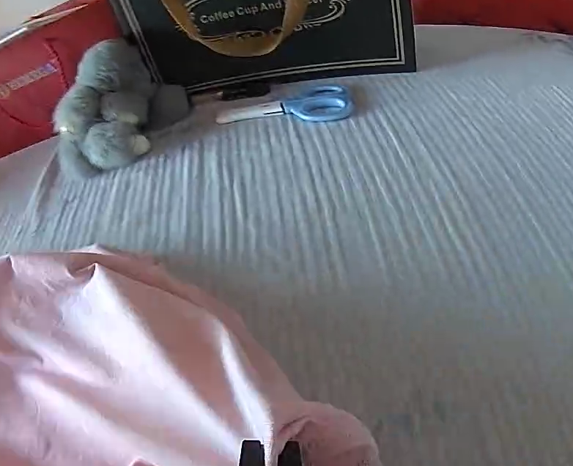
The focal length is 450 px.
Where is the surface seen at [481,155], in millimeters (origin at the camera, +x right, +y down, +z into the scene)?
(90, -40, 196)

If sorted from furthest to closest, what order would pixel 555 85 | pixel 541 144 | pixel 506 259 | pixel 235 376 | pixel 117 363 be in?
pixel 555 85
pixel 541 144
pixel 506 259
pixel 117 363
pixel 235 376

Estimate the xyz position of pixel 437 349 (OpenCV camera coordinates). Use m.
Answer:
(0.054, 0.039, 0.150)

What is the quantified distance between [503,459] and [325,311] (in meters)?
0.084

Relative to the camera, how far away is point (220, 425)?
11.6 centimetres

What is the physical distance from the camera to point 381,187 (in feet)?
0.631

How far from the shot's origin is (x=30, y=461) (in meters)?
0.136

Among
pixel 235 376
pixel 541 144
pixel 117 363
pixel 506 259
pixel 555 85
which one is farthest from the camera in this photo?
pixel 555 85

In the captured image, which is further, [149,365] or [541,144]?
[541,144]

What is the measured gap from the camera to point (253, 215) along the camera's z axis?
19.5 centimetres

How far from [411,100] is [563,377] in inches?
5.96

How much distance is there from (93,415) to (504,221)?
178 millimetres

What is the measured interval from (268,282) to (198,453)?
0.075 meters

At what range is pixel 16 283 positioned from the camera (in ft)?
0.579

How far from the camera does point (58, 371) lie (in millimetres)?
155

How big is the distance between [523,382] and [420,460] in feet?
0.155

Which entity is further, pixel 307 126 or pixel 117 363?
pixel 307 126

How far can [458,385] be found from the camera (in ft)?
0.466

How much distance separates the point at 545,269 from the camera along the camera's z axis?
0.161 m

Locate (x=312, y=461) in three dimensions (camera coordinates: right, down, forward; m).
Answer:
(0.007, 0.059, 0.107)

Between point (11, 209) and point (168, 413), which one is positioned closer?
point (168, 413)

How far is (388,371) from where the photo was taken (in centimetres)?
14.9

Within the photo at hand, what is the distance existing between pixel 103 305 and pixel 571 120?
242 mm
